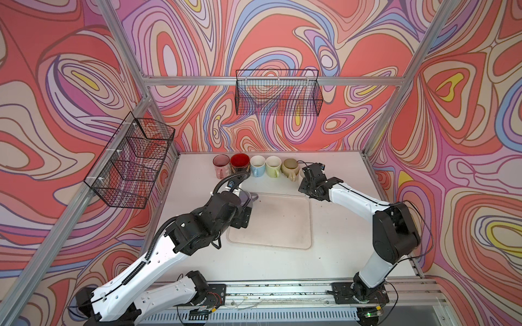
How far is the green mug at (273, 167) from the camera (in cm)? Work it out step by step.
Actual size ≈ 11.9 cm
Opposite edges: (273, 156), (273, 178)
Apparent size = 178 - 156 = 22 px
Focal length ≈ 200 px
Distance = focal length * actual size / apparent size = 200 * 11.9 / 22 = 108.2 cm
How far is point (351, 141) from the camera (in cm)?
121.9
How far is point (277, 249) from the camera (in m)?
0.86
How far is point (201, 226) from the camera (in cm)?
46.3
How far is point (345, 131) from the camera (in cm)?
116.7
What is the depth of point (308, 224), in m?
0.93
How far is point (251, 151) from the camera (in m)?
1.27
